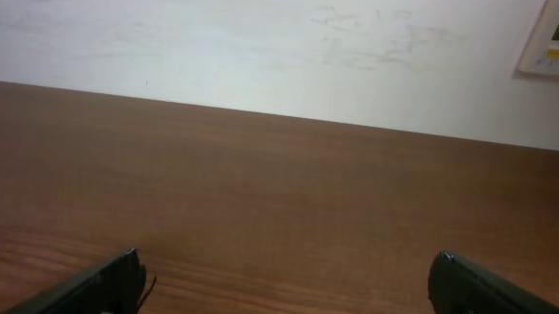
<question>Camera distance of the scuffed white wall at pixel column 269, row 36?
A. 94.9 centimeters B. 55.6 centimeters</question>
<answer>B</answer>
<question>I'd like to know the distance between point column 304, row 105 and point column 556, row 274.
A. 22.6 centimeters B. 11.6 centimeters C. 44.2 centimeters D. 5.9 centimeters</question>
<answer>C</answer>
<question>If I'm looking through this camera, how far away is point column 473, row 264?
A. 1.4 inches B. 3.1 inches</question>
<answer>B</answer>
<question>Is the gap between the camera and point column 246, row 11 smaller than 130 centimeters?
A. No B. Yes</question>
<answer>B</answer>
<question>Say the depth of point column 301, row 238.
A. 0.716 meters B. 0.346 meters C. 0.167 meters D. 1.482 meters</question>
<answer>B</answer>
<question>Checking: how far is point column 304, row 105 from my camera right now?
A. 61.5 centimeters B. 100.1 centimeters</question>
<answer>A</answer>
